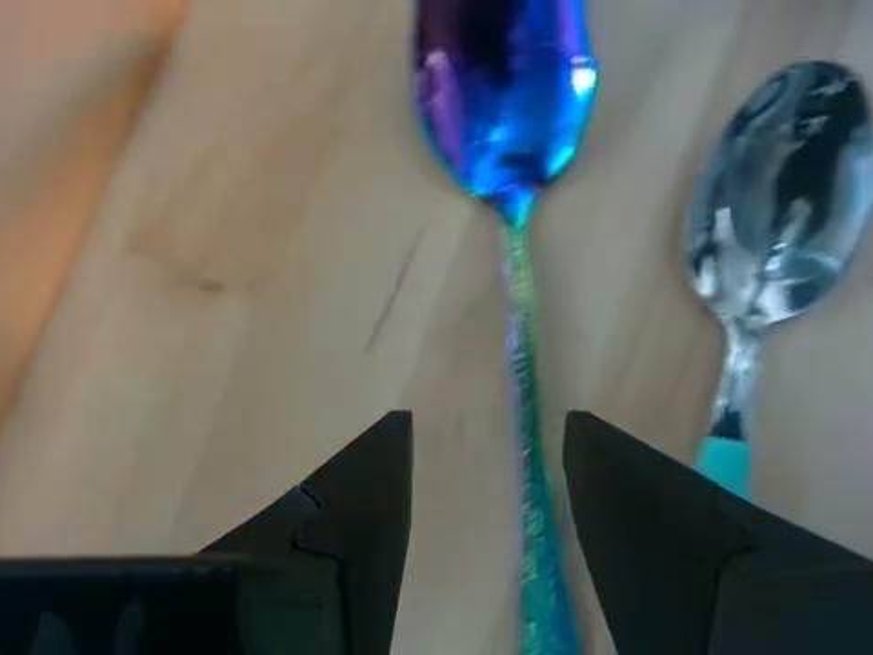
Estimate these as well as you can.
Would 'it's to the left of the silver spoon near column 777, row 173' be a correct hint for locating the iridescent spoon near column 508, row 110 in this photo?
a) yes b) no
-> a
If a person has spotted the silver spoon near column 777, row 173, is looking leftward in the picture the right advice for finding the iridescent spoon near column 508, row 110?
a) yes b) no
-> a
